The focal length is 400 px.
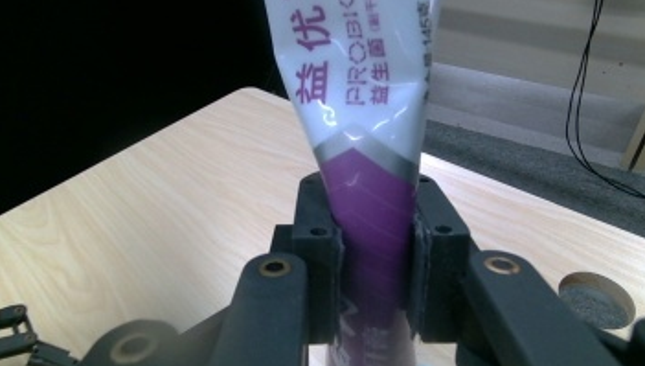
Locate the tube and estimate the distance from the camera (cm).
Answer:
(372, 208), 7.8 cm

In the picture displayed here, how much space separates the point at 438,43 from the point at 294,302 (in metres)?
1.62

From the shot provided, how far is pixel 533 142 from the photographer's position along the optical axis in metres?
1.52

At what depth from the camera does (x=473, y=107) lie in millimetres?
1621

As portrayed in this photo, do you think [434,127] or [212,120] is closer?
[212,120]

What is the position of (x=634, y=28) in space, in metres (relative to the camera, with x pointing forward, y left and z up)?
(1.076, -0.861, 0.426)

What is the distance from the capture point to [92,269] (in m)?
0.40

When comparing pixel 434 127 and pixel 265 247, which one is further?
pixel 434 127

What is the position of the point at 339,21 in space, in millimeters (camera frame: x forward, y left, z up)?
(67, -3, 27)

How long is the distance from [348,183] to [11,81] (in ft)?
2.91

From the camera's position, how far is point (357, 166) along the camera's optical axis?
7.6cm

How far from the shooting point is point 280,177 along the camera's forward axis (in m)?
0.47

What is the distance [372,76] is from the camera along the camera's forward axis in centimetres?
7.0

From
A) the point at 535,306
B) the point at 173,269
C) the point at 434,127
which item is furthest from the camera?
the point at 434,127

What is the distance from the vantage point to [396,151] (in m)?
0.07

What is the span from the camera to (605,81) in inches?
47.55

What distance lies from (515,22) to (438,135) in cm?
53.9

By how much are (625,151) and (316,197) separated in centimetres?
158.4
